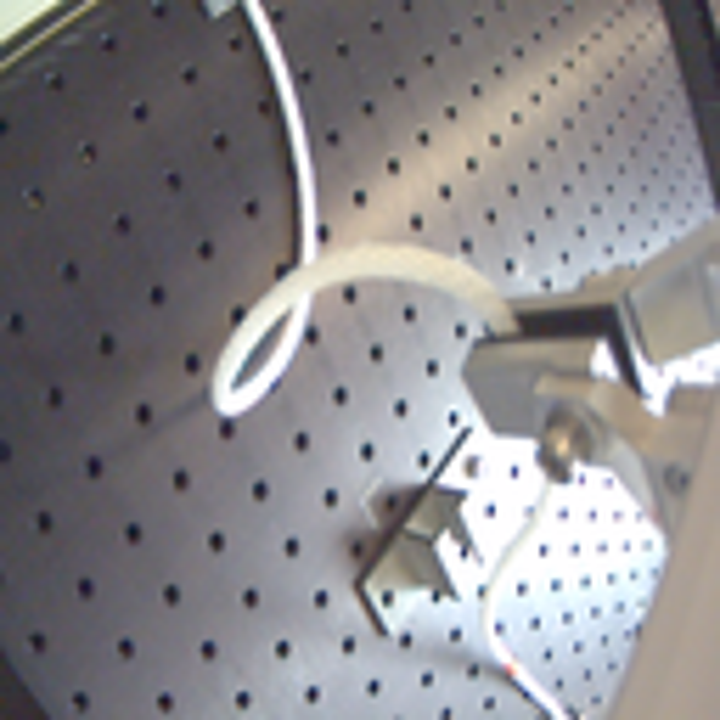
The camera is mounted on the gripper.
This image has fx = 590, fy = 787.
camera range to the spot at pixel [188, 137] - 0.22 metres
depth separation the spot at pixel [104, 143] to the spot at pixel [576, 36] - 0.17 metres
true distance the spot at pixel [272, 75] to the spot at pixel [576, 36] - 0.24 metres
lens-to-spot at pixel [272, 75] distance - 0.24 metres
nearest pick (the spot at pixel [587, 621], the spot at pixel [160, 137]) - the spot at pixel [160, 137]
